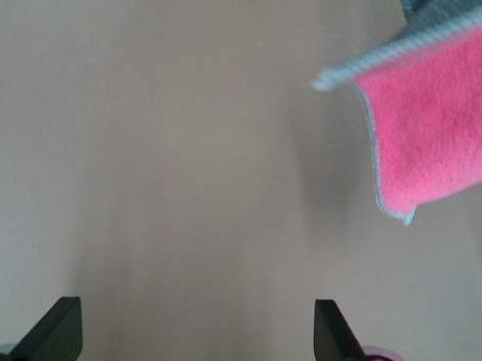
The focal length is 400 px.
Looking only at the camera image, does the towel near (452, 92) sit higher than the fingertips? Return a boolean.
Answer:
True.
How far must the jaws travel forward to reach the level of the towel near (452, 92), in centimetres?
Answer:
I'd say 7.5 centimetres.
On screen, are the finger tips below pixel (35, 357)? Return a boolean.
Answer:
False.
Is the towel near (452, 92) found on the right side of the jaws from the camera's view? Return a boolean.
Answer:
True
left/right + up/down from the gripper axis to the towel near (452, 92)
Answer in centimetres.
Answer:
Shift 14.4 centimetres to the right and 9.5 centimetres up.
